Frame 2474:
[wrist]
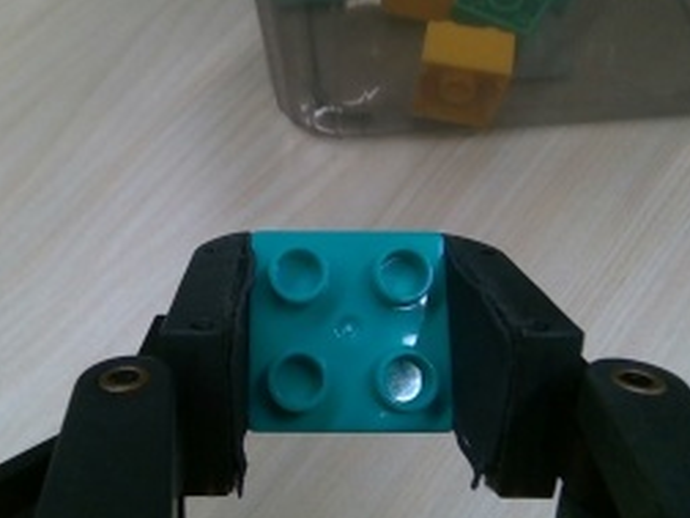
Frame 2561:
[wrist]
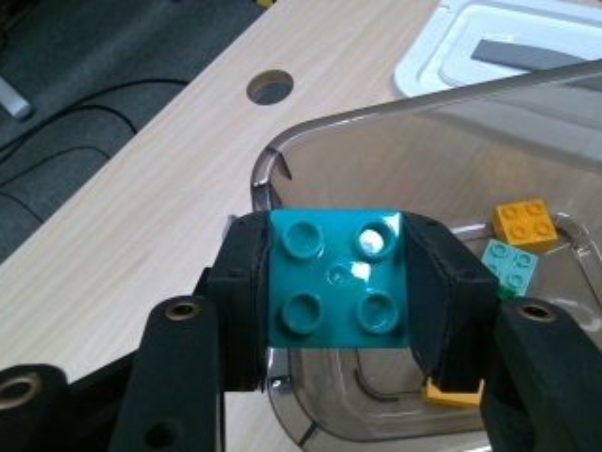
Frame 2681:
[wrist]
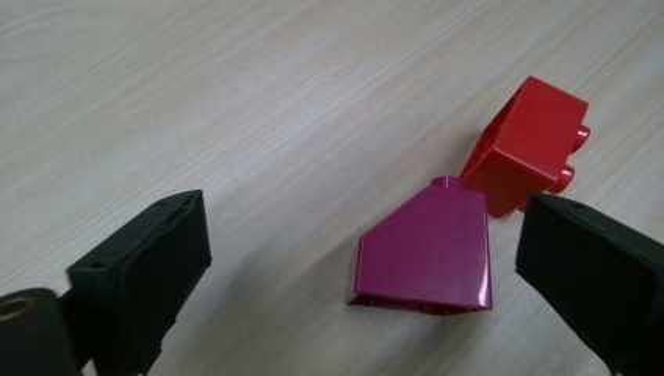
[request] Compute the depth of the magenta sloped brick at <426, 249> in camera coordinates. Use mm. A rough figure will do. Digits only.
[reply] 83
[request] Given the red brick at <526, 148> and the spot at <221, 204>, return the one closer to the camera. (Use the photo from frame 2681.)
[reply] red brick at <526, 148>
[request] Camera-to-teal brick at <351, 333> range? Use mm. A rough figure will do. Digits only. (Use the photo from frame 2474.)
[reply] 97
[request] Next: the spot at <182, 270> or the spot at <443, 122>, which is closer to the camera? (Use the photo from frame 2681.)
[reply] spot at <182, 270>
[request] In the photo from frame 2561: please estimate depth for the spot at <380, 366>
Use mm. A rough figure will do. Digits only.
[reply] 276
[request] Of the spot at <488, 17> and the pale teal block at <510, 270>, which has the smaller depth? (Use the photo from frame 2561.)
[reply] pale teal block at <510, 270>
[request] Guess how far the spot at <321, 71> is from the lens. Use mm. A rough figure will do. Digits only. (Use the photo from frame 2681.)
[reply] 142
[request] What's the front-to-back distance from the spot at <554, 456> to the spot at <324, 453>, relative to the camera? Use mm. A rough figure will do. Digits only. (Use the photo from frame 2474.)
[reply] 110
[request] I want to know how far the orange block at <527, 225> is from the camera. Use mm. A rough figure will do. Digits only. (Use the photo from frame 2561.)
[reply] 282
